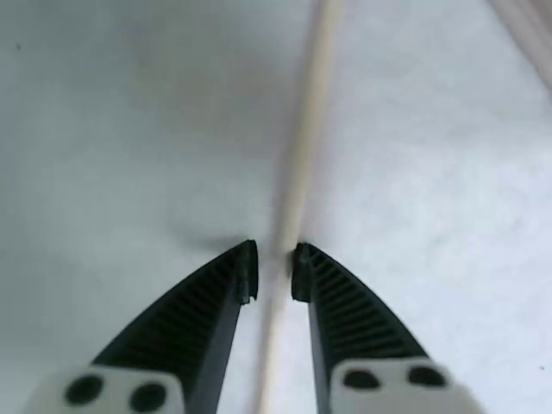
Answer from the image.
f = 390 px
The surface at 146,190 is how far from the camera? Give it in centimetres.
approximately 13.5 centimetres

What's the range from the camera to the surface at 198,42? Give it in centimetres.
approximately 11.8 centimetres

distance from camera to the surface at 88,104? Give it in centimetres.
approximately 12.5 centimetres

